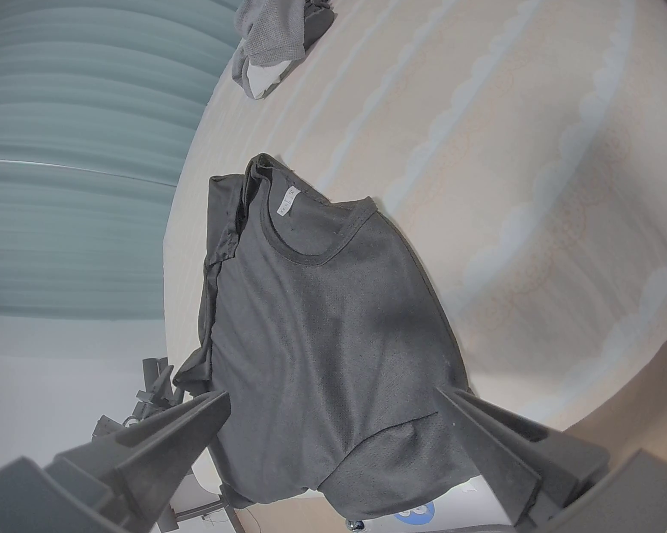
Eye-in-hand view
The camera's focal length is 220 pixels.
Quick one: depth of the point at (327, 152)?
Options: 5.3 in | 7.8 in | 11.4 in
7.8 in
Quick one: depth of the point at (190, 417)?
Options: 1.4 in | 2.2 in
2.2 in
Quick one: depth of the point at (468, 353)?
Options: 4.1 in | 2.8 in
4.1 in
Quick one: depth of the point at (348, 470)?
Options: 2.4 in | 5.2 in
5.2 in
